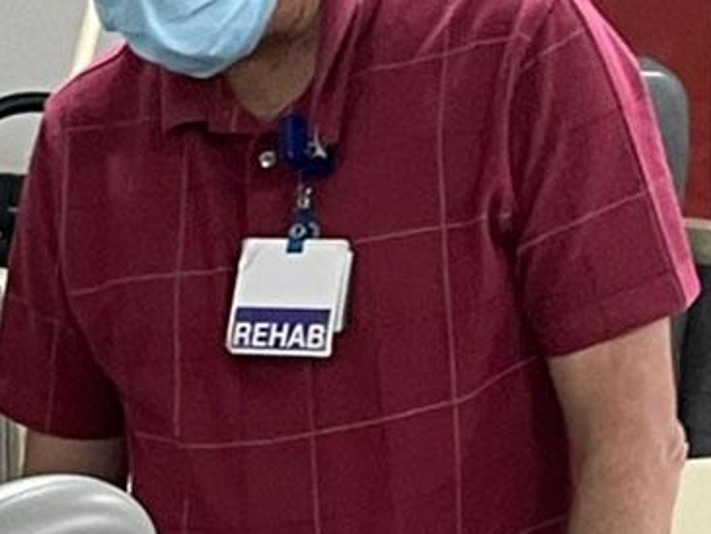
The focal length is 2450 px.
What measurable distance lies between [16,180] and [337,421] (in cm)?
188

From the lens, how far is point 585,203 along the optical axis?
1789mm

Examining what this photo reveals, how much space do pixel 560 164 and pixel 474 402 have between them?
0.18 meters

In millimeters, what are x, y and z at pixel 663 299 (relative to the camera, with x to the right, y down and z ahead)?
(213, 23, 1792)

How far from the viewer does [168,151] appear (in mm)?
1920

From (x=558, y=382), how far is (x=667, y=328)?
9 centimetres

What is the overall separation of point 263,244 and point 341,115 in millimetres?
111

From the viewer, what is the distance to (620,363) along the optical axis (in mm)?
1798

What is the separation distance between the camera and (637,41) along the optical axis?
485cm

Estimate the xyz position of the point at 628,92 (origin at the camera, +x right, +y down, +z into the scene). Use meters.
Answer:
(0.19, -0.13, 1.83)

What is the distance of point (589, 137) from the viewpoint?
1795 mm

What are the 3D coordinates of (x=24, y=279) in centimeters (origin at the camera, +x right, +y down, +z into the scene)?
(-27, 1, 202)

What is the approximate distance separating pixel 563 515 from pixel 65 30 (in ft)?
8.87

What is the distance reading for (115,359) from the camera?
194cm

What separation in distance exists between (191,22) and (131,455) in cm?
38

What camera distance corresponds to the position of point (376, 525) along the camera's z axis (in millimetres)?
1835

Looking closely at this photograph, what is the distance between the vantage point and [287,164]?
6.11 feet

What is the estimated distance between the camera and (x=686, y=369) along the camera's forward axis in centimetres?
347
